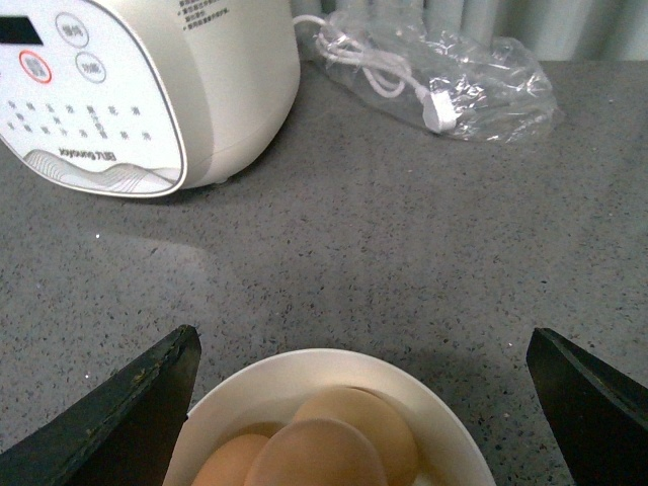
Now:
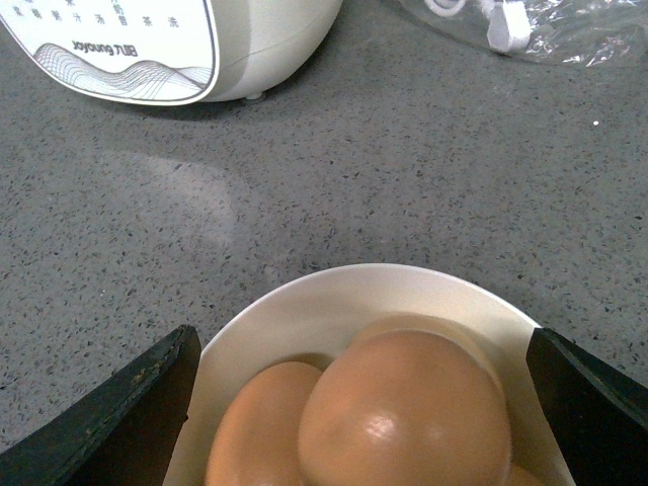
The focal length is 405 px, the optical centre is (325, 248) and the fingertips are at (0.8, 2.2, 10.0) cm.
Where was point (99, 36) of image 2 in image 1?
[83, 146]
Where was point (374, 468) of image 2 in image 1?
out of view
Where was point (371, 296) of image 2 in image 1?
[314, 374]
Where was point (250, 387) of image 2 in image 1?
[212, 459]
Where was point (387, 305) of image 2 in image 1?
[326, 382]
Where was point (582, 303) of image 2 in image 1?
[496, 361]
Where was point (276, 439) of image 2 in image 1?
out of view
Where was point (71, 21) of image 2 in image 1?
[58, 134]
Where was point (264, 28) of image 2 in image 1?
[225, 132]
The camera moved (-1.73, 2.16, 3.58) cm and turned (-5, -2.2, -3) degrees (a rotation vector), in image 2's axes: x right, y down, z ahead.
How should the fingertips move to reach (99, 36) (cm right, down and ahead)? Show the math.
Match in image 1: (83, 146)
Lens distortion: small
Without the rotation = (83, 146) rotated by (5, 2.2, 3) degrees = (104, 98)
Disparity in y = 98 - 36 = 62 px
Pixels from centre = 98 - 248 = -150 px
Depth = (focal length * move down - pixels from centre * move ahead) / disparity = (405 * 2.16 - (-150) * 3.58) / 62 = (874.8 - (-537)) / 62 = 1411.8 / 62 = 22.8 cm
Right of the camera: about -12.9 cm
Down from the camera: about -12.1 cm
From the fingertips = (right, down, depth) - fingertips = (-12.9, -12.1, 22.8) - (0.8, 2.2, 10.0) = (-13.7, -14.3, 12.8) cm
If I closed now, would that point be between the fingertips? no
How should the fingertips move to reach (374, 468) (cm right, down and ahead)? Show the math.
Match in image 1: out of view, so can't triangulate
Depth: about 8.5 cm
Right of the camera = (x - centre x) * depth / focal length = (374 - 325) * 8.5 / 405 = 1.0 cm
Down from the camera = (y - centre y) * depth / focal length = (468 - 248) * 8.5 / 405 = 4.6 cm
From the fingertips = (right, down, depth) - fingertips = (1.0, 4.6, 8.5) - (0.8, 2.2, 10.0) = (0.2, 2.4, -1.5) cm
If I closed now, would that point be between the fingertips? maybe
